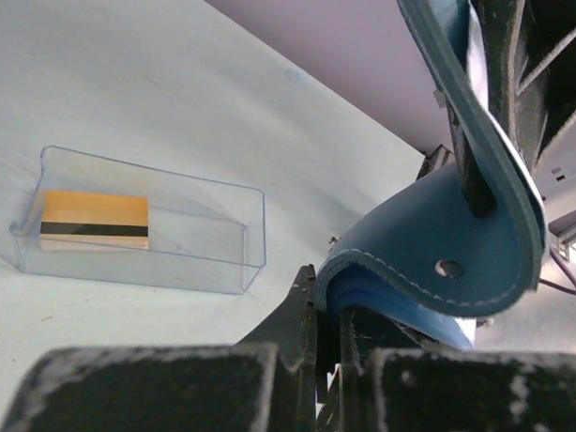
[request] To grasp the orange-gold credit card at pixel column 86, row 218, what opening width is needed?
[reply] roughly 55 millimetres
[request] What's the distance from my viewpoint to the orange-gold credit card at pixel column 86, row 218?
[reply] The camera is 368 millimetres from the orange-gold credit card at pixel column 86, row 218.
